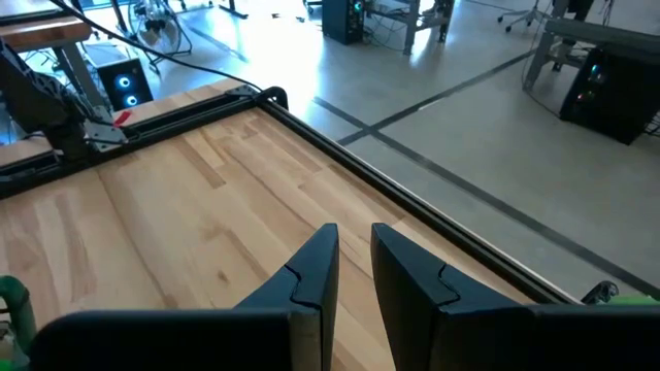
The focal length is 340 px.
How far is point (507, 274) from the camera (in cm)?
43.3
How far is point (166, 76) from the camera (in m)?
2.867
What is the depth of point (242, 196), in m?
0.554
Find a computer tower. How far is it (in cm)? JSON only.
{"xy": [349, 26], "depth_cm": 336.3}
